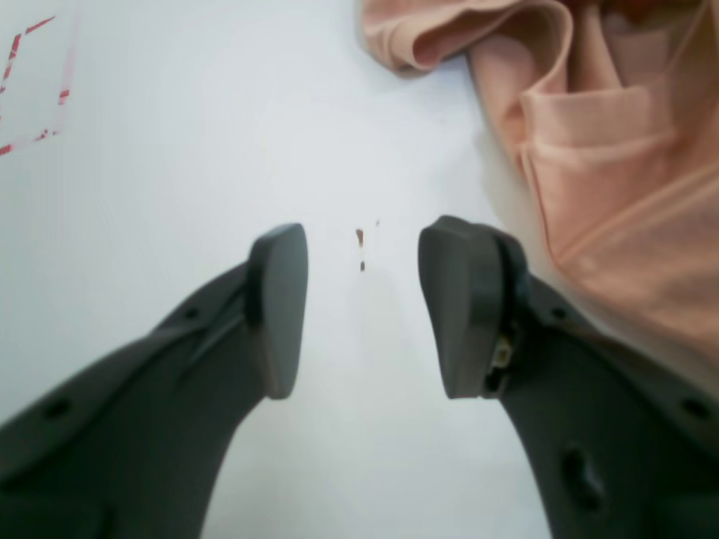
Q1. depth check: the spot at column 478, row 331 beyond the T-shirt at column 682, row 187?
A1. No

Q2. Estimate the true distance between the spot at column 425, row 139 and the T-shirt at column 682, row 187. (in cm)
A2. 12 cm

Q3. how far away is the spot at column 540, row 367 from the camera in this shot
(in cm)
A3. 8 cm

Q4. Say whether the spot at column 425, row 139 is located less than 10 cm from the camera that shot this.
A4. No

